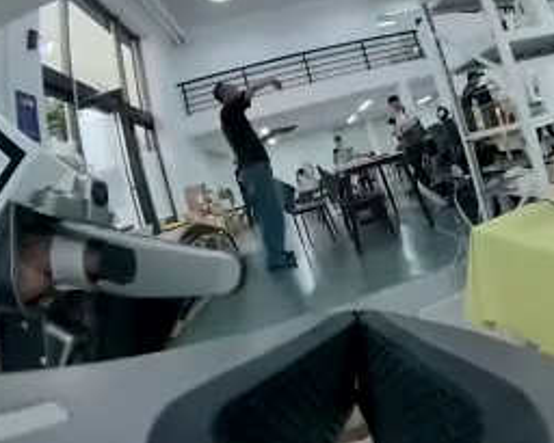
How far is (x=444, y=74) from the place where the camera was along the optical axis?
1.65 m

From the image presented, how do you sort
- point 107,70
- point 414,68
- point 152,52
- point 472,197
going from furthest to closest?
point 152,52 → point 414,68 → point 107,70 → point 472,197

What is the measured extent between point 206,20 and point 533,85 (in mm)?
7150

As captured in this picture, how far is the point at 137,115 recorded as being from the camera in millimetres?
5791

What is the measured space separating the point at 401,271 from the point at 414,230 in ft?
3.00

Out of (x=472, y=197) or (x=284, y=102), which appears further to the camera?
(x=284, y=102)

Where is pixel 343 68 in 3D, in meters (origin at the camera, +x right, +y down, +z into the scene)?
(1.255, -3.113, 6.098)

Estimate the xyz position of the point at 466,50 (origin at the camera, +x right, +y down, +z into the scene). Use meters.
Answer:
(1.001, -0.913, 1.410)

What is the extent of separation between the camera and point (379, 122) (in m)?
6.14

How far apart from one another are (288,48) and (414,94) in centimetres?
281.7

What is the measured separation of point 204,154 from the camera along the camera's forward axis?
725.7cm

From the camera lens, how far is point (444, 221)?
8.989ft

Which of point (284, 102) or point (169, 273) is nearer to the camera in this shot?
point (169, 273)

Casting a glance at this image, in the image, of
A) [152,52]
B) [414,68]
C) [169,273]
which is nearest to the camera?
[169,273]

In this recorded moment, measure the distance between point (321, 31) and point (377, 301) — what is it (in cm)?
618.6

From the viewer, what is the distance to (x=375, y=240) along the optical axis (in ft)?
10.07

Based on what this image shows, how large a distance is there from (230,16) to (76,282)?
7.76 m

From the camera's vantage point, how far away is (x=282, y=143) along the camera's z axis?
21.578ft

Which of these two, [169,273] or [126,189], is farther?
[126,189]

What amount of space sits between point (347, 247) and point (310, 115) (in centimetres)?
396.5

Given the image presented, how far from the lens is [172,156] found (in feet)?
22.02

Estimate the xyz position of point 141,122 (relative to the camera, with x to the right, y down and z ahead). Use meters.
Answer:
(-2.589, -1.763, 6.019)

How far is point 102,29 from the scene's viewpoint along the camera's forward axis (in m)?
5.00
